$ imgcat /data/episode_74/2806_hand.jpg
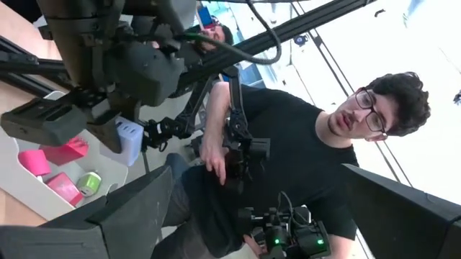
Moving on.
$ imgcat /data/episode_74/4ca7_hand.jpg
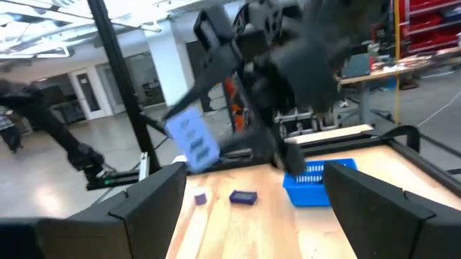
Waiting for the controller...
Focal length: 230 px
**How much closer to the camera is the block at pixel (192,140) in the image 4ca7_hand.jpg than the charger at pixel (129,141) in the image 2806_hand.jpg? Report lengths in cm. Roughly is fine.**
9cm

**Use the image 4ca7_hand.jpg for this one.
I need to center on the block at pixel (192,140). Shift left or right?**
Left

